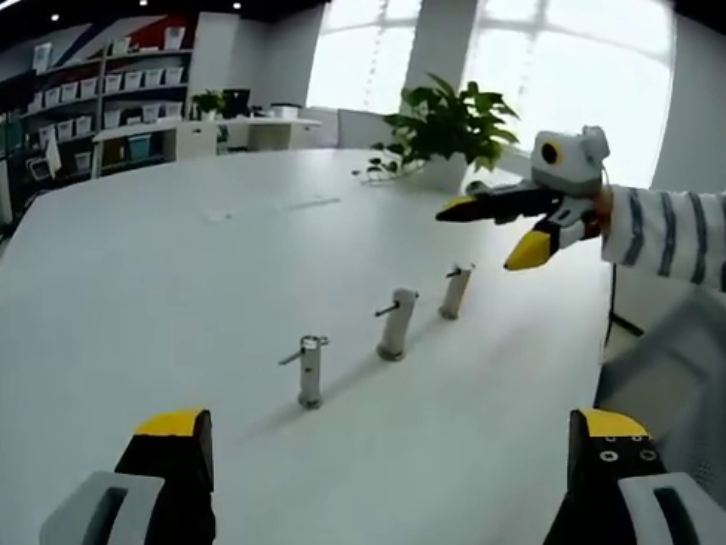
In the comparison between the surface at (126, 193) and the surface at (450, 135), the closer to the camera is the surface at (126, 193).
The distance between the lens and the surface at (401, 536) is 140 mm.
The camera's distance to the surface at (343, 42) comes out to 3348 mm.
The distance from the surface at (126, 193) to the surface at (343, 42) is 3976 mm.
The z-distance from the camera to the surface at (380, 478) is 177 mm.
